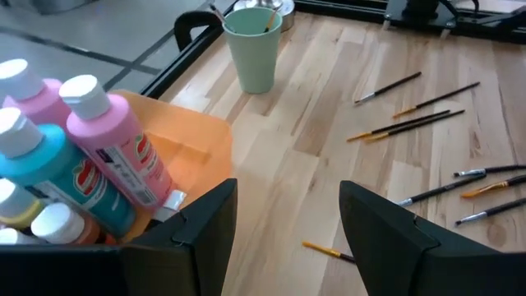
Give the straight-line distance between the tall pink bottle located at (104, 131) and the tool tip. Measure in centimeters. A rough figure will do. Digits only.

17

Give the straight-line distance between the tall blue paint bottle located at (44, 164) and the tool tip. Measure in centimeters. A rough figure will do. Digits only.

19

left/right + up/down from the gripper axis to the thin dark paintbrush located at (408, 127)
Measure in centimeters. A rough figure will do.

19 to the right, 4 down

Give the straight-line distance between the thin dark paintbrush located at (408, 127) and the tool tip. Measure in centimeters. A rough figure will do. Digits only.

32

